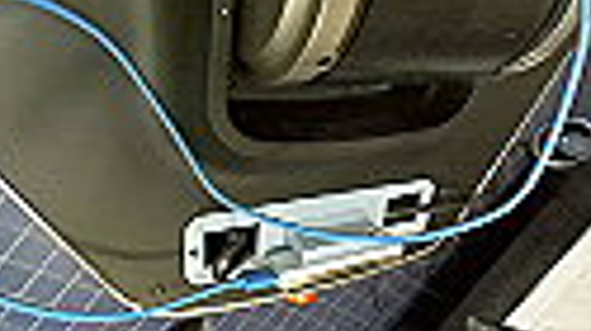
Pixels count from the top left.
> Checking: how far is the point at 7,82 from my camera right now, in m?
Somewhere near 0.195m.
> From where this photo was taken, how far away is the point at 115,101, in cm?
Maybe 22.5cm.
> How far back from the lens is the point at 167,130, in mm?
The camera is 245mm from the point at 167,130.
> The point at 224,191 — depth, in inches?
About 10.9in.
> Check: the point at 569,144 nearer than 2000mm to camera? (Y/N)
Y
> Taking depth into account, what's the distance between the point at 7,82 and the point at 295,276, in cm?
Somewhere around 21.0cm.
